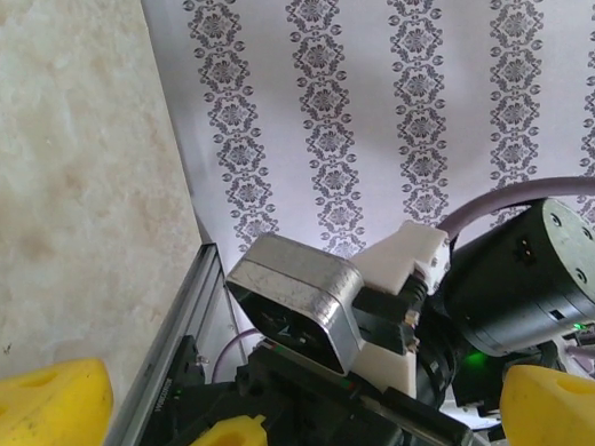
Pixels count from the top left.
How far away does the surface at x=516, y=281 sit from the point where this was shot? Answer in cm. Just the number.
19.0
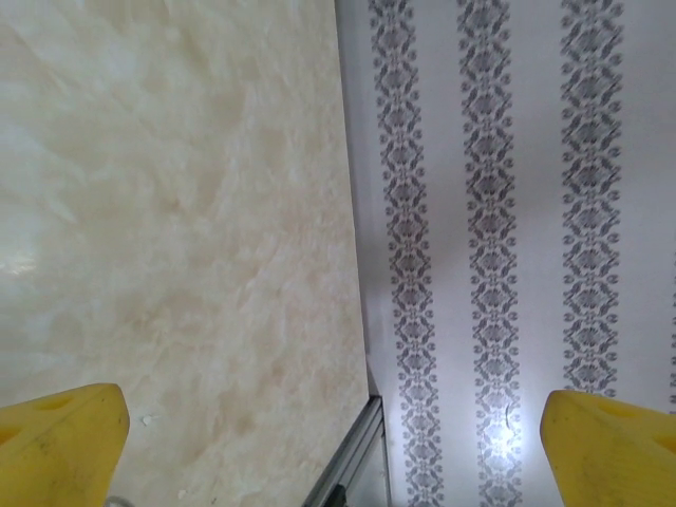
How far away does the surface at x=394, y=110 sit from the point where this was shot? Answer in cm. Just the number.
66.6
